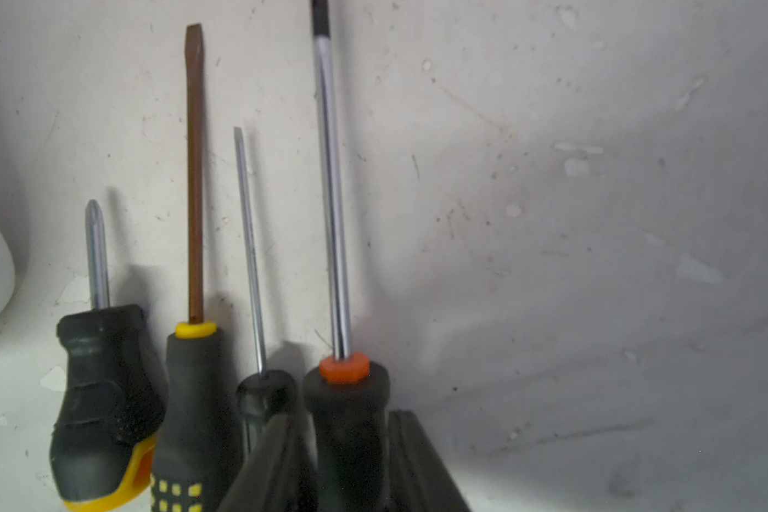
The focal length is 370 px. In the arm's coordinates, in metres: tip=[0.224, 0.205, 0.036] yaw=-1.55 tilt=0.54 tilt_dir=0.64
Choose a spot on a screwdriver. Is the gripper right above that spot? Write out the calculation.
Screwdriver: pixel (101, 449)
Spot straight below the gripper: (367, 394)
Offset right in the picture ≈ -0.080 m
Offset up in the picture ≈ -0.017 m
Picture right, in the arm's axes = (cos(yaw), sin(yaw)) = (cos(-1.55), sin(-1.55)) = (0.021, -1.000)
Picture up, in the arm's axes = (-sin(yaw), cos(yaw)) = (1.000, 0.021)
Move = offset right × picture right + offset up × picture up = -0.080 × (0.021, -1.000) + (-0.017) × (1.000, 0.021) = (-0.019, 0.080) m
Goal = tip + move = (0.224, 0.205) + (-0.019, 0.080) = (0.205, 0.285) m
Distance to move = √((-0.019)² + 0.080²) = 0.082 m
Lined up (within 0.02 m)? 0.082 ≥ 0.02, so no
